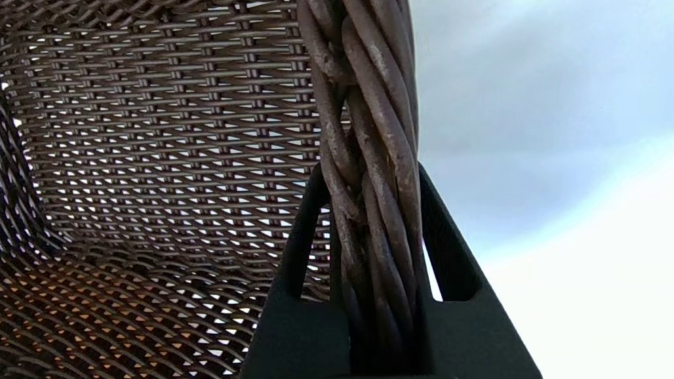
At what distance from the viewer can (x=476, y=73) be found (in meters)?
0.284

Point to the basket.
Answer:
(120, 164)

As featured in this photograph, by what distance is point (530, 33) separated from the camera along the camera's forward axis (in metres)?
0.273

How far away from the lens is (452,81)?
11.27 inches

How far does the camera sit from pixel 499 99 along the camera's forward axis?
289 mm

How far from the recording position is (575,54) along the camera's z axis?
27.6 cm

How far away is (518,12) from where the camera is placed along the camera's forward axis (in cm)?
26.9
